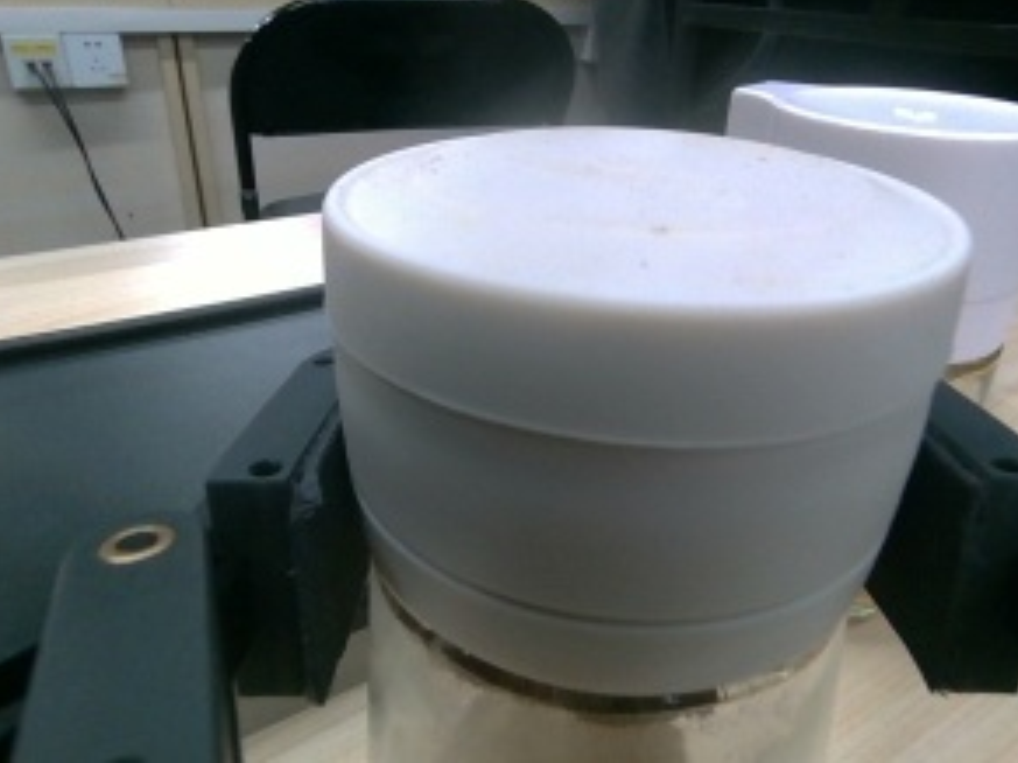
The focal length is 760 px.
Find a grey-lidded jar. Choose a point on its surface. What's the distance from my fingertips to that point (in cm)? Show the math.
Where the fingertips would meet: pixel (597, 388), depth ≈ 11.2 cm
Grey-lidded jar: pixel (627, 432), depth ≈ 5.5 cm
Ahead = object depth − fingertip depth = 5.5 − 11.2 = -5.7 cm
Right of the fingertips ≈ -0.3 cm
Down from the fingertips ≈ 0.0 cm
Straight-line distance = √(ahead² + right² + down²) = √((-5.7)² + (-0.3)² + 0.0²) = 5.7 cm
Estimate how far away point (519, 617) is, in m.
0.065
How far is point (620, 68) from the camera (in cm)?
159.8
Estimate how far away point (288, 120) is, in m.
0.967
